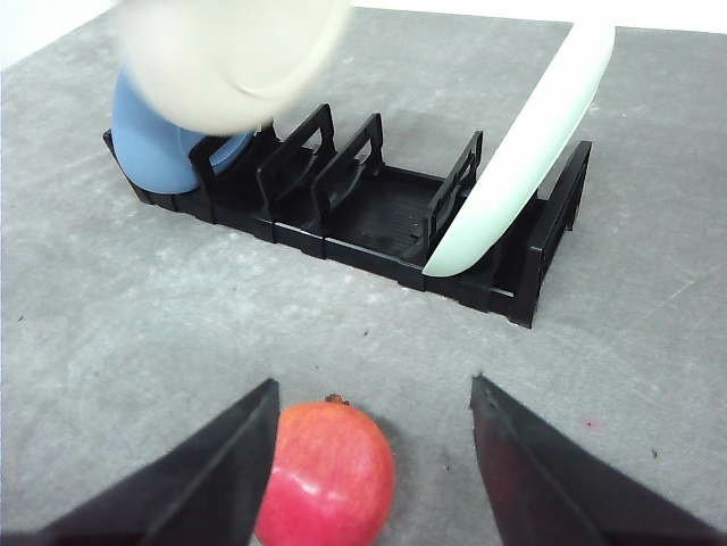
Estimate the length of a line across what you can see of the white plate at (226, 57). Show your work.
Actual size ≈ 12.6 cm
Edges: (123, 68), (320, 68)
Apparent size = 320 - 123 = 197 px
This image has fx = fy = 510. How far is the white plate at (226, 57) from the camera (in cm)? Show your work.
Depth = focal length × actual size / apparent size = 510 × 12.6 / 197 = 32.6 cm
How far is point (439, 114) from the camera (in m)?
0.55
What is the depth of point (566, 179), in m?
0.35
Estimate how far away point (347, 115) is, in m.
0.57
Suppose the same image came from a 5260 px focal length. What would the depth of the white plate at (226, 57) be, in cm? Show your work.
Depth = focal length × actual size / apparent size = 5260 × 12.6 / 197 = 336.4 cm
